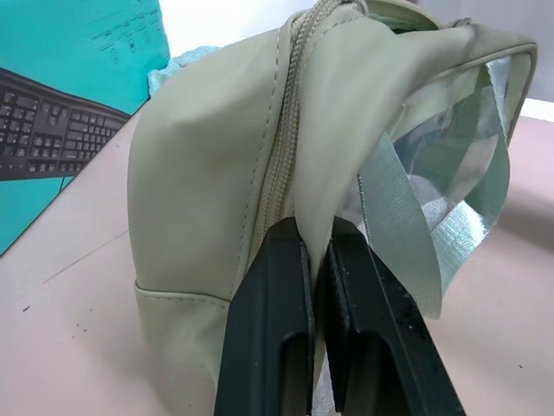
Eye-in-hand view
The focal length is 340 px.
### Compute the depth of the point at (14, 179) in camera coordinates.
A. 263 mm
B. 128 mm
A

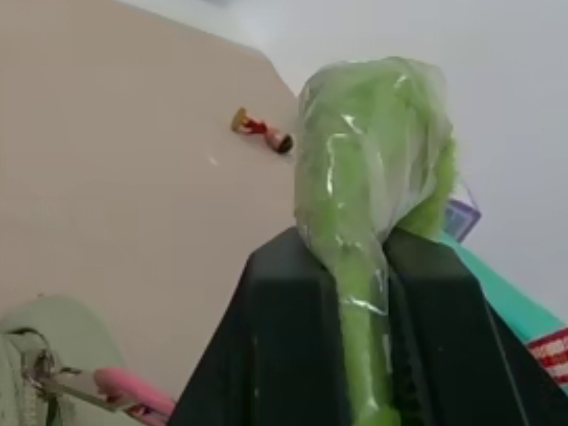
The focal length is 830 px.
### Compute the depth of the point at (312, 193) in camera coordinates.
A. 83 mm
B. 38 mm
A

